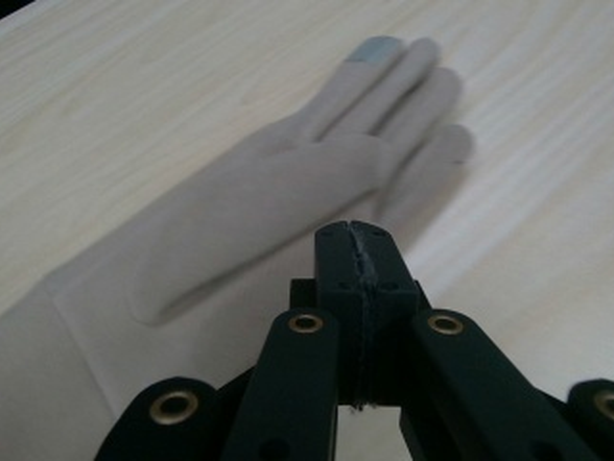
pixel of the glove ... [223, 231]
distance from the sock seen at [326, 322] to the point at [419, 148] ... Not visible
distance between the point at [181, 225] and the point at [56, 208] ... 71 mm
